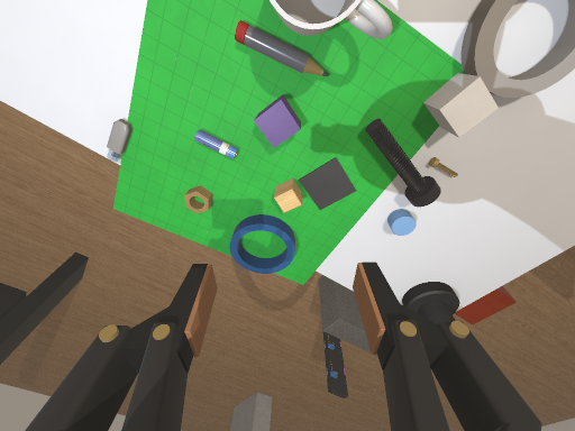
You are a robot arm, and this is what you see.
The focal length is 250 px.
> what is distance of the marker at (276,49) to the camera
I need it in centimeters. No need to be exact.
Approximately 24 cm.
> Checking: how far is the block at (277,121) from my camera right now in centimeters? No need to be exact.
Somewhere near 26 cm.
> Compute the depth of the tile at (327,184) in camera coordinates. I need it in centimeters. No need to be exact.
Approximately 34 cm.
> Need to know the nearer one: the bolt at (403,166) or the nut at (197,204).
The bolt is closer to the camera.
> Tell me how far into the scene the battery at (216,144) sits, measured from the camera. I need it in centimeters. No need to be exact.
Roughly 30 cm from the viewpoint.
